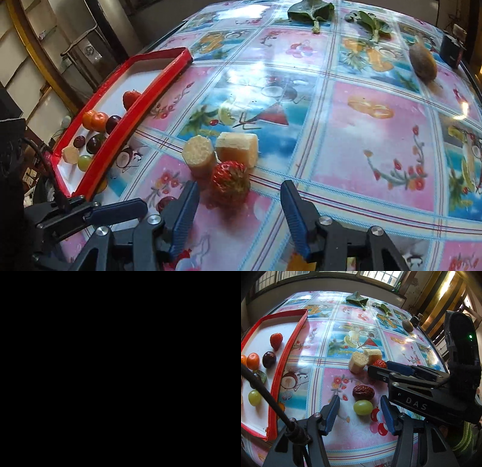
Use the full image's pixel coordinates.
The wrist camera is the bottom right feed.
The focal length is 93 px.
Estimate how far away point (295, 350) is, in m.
0.142
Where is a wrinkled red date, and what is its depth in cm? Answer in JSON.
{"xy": [363, 392], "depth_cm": 12.1}
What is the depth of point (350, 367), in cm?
14.9
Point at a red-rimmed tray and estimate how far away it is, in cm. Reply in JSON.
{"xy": [286, 355], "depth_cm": 11.3}
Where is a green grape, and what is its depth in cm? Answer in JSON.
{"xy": [363, 407], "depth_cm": 10.9}
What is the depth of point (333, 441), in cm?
9.1
